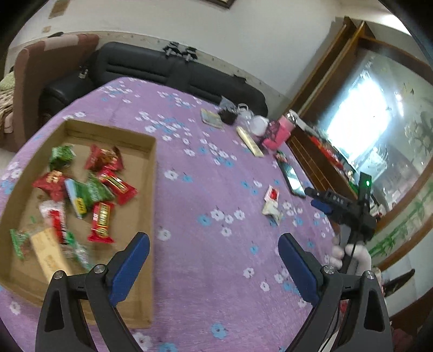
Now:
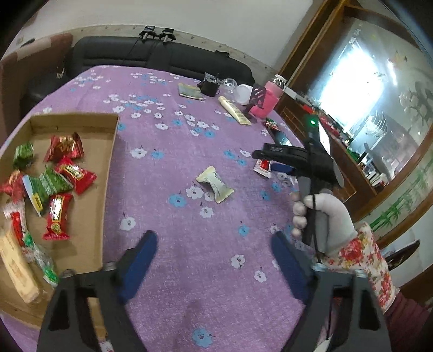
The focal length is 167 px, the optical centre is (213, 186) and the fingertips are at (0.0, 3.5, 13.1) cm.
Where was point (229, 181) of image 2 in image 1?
[244, 207]
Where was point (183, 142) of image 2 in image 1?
[208, 170]
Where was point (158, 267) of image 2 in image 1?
[188, 272]
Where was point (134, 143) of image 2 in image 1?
[166, 165]
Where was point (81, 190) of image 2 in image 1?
[123, 201]
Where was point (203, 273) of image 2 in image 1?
[222, 279]
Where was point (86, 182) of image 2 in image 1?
[129, 195]
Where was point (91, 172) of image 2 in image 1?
[132, 187]
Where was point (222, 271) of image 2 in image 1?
[236, 279]
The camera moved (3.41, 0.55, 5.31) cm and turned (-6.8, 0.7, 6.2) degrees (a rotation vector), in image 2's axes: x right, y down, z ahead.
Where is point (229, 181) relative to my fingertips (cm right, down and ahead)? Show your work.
In image 1: (244, 207)
Lens distortion: small
With the camera's turn undone = (244, 207) rotated by (6.8, -0.7, -6.2) degrees = (243, 184)
Disparity in x = 243 − 229 = 14 px
Pixels from centre = 243 − 213 = 30 px
Depth = (focal length × move right − pixels from centre × move ahead) ÷ disparity = (167 × 3.41 − 30 × 5.31) ÷ 14 = (569.47 − 159.3) ÷ 14 = 410.17 ÷ 14 = 29.3 cm
Right of the camera = (x − centre x) × depth ÷ focal length = (229 − 213) × 29.3 ÷ 167 = 2.8 cm
Down from the camera = (y − centre y) × depth ÷ focal length = (181 − 186) × 29.3 ÷ 167 = -0.9 cm
From the fingertips = (right, down, depth) − fingertips = (2.8, -0.9, 29.3) − (0.0, 3.5, 13.1) = (2.8, -4.4, 16.2) cm
Between the fingers? no
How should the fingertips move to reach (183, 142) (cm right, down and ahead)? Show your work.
In image 1: (208, 170)
Lens distortion: too large to triangulate
Estimated depth ≈ 30.4 cm
Right of the camera ≈ -5.8 cm
Down from the camera ≈ -8.3 cm
From the fingertips = (right, down, depth) − fingertips = (-5.8, -8.3, 30.4) − (0.0, 3.5, 13.1) = (-5.8, -11.8, 17.3) cm
Between the fingers? no
